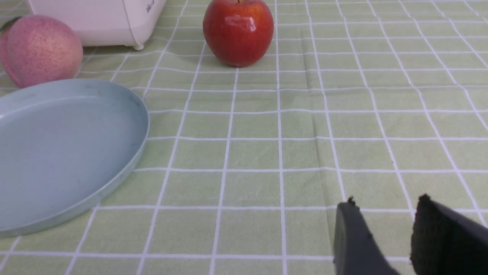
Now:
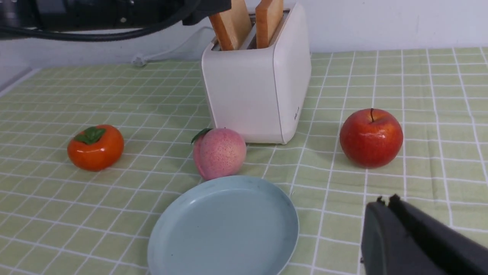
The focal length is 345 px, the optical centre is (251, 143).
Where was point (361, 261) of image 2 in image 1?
[229, 155]
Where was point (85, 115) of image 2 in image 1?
out of view
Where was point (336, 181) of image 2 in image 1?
[202, 82]
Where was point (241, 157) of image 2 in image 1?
[74, 56]
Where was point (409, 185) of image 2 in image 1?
[282, 78]
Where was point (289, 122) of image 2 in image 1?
[139, 13]
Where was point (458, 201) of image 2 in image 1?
[333, 88]
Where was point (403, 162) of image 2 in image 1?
[276, 59]
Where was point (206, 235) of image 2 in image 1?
[17, 153]
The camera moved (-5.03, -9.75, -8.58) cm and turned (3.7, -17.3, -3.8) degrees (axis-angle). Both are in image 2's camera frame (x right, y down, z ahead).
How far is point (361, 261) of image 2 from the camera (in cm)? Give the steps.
In image 1: (229, 155)
Lens distortion: small
With the camera's turn undone = (229, 155) rotated by (-3.7, 17.3, 3.8) degrees = (333, 180)
Disparity in y = 180 − 261 = -81 px
Pixels from centre = 180 − 143 = 37 px
Depth = (focal length × move down − pixels from centre × move ahead) / disparity = (345 × (-9.75) − 37 × (-8.58)) / (-81) = (-3363.75 − (-317.46)) / (-81) = -3046.29 / (-81) = 37.6 cm
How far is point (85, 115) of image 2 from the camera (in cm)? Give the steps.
In image 1: out of view, so can't triangulate
Depth ≈ 77.5 cm
